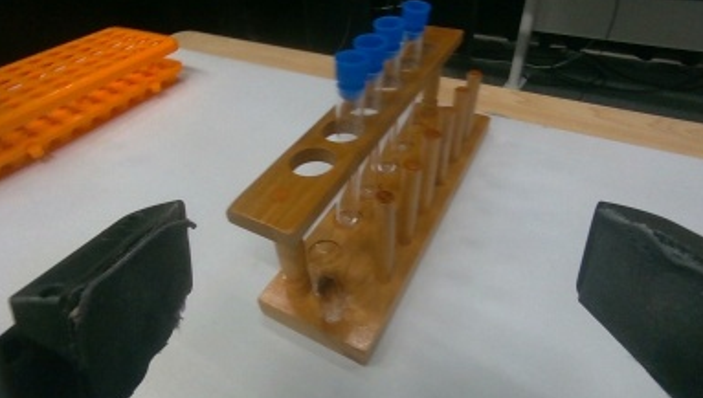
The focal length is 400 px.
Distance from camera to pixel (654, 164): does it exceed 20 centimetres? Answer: yes
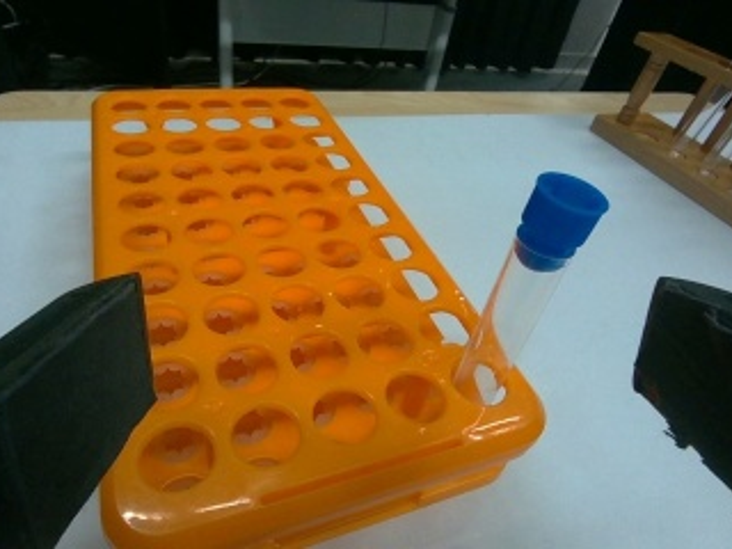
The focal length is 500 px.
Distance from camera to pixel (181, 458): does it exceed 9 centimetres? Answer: yes
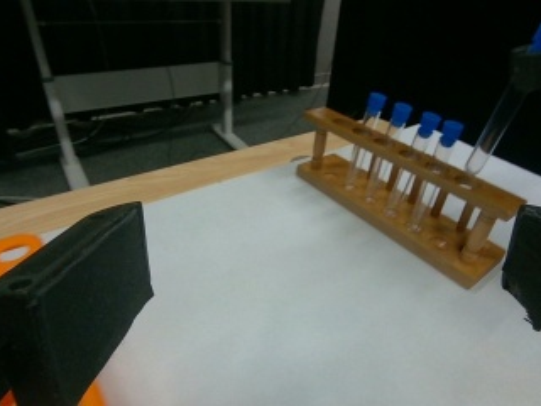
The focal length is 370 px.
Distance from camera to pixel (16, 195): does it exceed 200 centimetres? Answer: no
